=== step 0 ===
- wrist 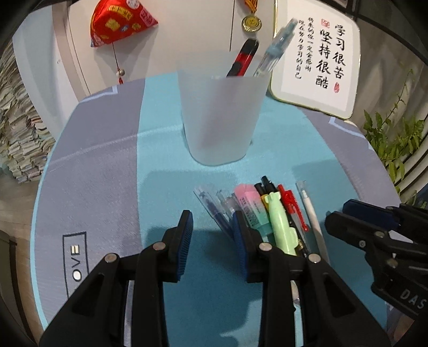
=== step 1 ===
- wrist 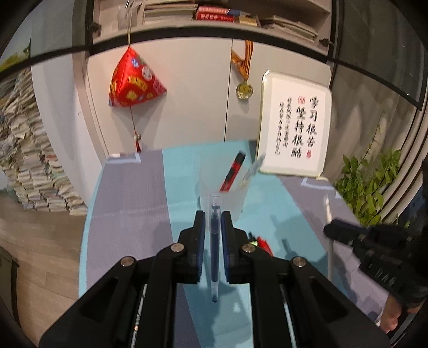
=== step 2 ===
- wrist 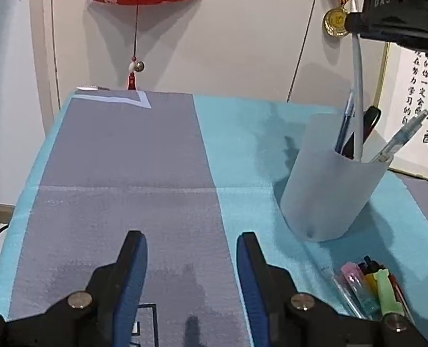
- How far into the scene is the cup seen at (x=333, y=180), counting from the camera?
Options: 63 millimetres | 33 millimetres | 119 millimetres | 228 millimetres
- 228 millimetres
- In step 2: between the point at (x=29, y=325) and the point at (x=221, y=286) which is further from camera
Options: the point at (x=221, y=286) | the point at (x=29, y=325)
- the point at (x=221, y=286)
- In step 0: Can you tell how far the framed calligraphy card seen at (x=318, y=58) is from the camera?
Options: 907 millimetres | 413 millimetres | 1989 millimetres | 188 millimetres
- 188 millimetres
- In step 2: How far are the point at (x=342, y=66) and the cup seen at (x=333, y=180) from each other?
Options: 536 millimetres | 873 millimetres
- 536 millimetres
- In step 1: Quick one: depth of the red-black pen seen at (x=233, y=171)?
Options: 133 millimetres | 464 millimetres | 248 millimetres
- 248 millimetres
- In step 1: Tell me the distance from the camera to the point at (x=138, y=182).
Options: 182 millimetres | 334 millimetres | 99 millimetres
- 334 millimetres
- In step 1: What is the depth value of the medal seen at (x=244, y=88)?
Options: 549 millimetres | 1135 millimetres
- 549 millimetres
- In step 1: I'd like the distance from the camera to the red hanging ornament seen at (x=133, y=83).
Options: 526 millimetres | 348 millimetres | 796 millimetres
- 348 millimetres
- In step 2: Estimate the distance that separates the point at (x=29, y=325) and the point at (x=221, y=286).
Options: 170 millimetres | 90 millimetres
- 170 millimetres
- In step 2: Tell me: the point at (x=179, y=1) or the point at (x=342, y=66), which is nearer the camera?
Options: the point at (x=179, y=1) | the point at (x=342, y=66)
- the point at (x=179, y=1)
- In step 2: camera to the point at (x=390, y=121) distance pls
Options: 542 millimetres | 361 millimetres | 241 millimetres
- 361 millimetres
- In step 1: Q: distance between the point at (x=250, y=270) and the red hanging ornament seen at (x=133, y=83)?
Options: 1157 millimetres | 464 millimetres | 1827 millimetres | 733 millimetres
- 464 millimetres
